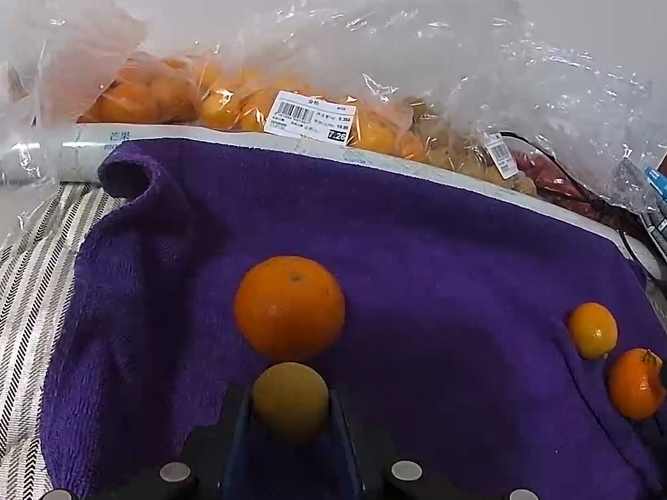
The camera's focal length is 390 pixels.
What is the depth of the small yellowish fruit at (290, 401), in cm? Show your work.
True size ≈ 2.1 cm
Opposite edges: (271, 427), (314, 370)
Size in pixels = sqrt((314 - 271)^2 + (427 - 370)^2) = 71 px
Distance = focal length * true size / size in pixels = 390 * 2.1 / 71 = 11.5 cm
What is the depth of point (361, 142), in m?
0.243
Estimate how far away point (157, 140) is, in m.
0.168
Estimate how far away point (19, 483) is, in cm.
10.4
